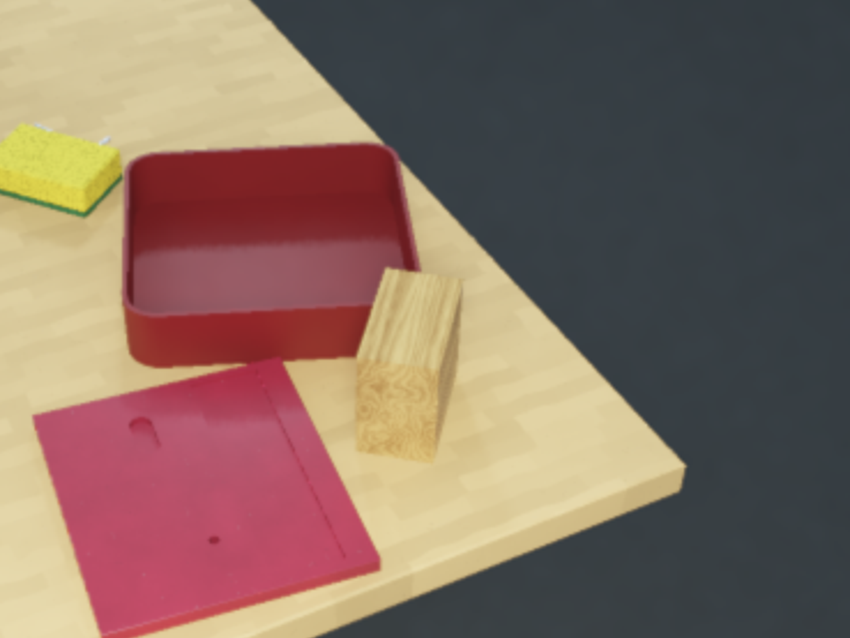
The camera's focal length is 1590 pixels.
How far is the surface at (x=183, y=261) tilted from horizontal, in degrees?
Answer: 0 deg
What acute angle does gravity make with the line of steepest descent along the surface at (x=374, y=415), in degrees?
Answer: 0 deg
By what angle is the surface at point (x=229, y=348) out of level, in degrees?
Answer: 90 deg
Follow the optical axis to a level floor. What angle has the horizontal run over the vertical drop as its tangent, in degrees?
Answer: 50 deg
